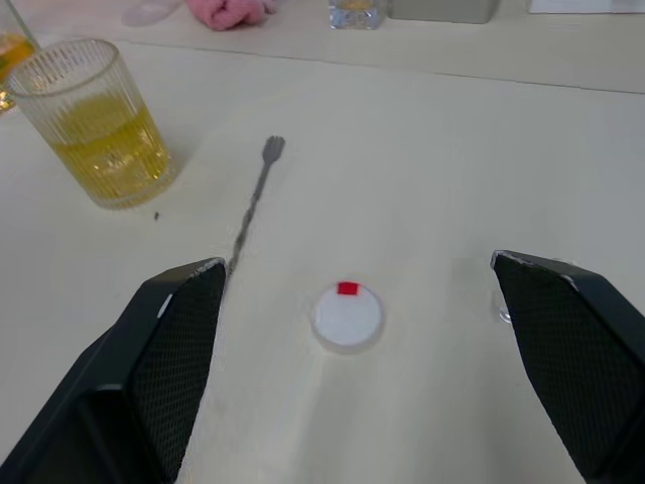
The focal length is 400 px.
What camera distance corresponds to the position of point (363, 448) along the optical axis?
17.7 centimetres

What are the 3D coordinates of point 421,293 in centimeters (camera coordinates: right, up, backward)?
(5.6, -3.1, -22.1)

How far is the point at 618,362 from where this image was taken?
6.1 cm

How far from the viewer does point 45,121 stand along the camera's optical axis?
241mm

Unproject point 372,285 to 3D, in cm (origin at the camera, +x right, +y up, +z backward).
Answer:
(2.9, -2.7, -22.8)

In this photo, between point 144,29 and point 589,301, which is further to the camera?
point 144,29

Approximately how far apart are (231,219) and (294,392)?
0.130m

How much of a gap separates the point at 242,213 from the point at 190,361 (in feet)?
0.683

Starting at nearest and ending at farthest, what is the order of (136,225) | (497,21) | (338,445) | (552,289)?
(552,289)
(338,445)
(136,225)
(497,21)

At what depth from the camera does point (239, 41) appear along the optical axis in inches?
17.55

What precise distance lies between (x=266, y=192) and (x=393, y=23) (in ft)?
0.919

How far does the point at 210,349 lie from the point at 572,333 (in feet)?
0.240

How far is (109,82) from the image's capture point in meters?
0.245

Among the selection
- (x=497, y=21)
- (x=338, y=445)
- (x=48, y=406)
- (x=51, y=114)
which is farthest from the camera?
(x=497, y=21)

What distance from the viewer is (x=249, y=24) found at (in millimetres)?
471

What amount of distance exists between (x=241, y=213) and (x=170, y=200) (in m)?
0.062

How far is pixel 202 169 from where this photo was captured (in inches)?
12.36

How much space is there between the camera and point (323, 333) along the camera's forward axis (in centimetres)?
21.0

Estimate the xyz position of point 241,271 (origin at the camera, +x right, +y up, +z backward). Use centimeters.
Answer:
(-5.0, -2.0, -24.5)

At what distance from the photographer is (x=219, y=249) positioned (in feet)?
0.854

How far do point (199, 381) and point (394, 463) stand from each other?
0.126m
